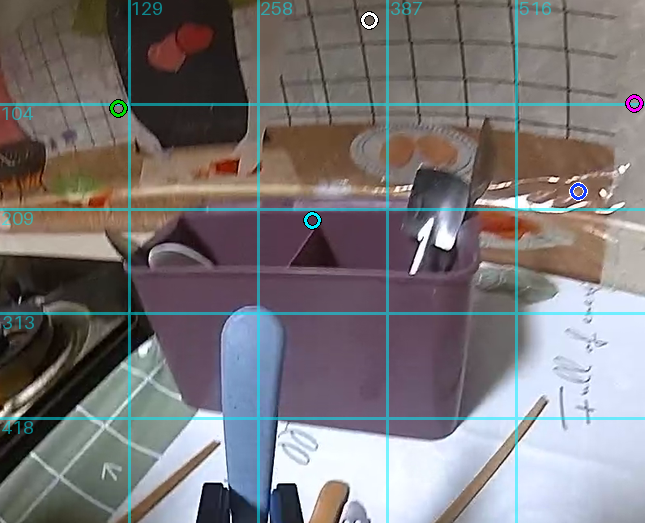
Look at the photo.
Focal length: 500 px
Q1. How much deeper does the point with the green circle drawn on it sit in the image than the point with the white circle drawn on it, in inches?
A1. around 6.2 in

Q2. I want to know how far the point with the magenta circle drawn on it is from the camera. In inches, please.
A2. around 12.2 in

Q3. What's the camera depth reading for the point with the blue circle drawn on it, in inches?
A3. around 14.2 in

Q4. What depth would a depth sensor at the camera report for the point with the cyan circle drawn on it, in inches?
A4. around 12.0 in

